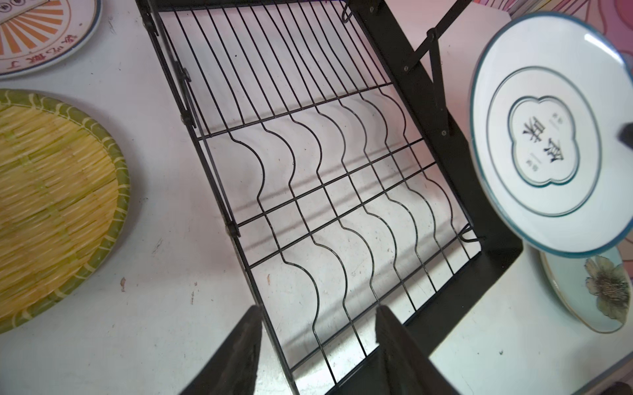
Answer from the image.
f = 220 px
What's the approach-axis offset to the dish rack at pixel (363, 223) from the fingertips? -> 15.3 cm
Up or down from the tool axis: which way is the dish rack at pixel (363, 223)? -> down
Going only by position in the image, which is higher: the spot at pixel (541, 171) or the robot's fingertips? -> the spot at pixel (541, 171)
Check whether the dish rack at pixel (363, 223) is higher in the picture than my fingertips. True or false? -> true
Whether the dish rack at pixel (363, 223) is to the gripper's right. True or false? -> true
